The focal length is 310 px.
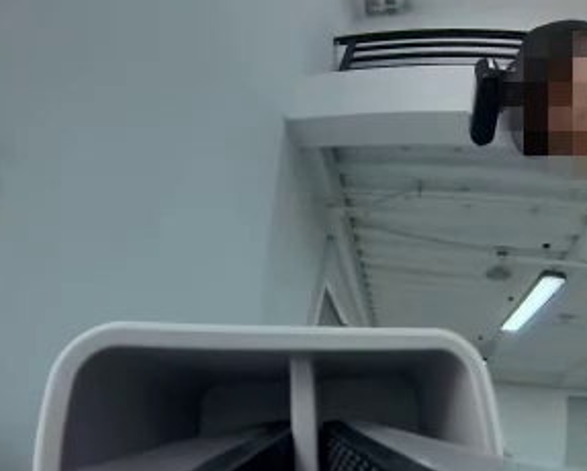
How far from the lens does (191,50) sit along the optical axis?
888 mm

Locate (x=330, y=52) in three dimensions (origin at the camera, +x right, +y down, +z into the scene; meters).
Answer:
(0.256, -1.317, 2.070)

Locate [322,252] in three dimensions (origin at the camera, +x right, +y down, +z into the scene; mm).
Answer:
(200, 120, 2140)

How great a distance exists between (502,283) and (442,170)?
1365mm

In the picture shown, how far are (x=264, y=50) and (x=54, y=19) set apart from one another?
930 millimetres

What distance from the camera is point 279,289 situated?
1.544 m

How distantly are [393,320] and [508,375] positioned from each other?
223.7 cm

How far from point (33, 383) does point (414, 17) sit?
343.5 cm

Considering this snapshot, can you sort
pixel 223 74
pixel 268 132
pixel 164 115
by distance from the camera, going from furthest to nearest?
pixel 268 132, pixel 223 74, pixel 164 115

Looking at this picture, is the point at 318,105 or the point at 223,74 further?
the point at 318,105

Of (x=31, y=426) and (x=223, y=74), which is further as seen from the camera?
(x=223, y=74)

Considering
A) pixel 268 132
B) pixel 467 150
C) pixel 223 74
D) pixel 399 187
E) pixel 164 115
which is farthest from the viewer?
pixel 399 187

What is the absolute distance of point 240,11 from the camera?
109.1 centimetres

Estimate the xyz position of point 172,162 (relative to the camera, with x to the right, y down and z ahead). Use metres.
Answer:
(-0.349, -0.215, 0.866)

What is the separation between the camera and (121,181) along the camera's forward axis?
0.715 meters

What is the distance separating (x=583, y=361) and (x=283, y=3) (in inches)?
192.14

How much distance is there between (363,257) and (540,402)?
3866 mm

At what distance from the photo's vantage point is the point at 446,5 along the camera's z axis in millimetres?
2426

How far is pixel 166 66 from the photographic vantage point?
80.8cm

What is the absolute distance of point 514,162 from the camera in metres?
1.527

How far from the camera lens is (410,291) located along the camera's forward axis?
2.940m

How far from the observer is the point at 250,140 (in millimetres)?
1231

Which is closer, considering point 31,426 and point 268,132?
point 31,426
